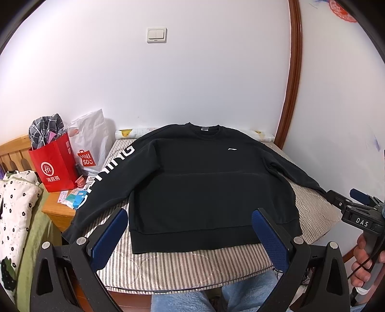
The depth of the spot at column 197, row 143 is 66.3 centimeters.
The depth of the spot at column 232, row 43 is 52.9 centimeters.
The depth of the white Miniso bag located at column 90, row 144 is 56.7 centimeters.
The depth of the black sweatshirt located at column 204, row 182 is 41.8 centimeters.
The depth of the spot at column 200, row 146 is 63.7 centimeters.
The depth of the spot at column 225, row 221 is 32.3 centimeters.
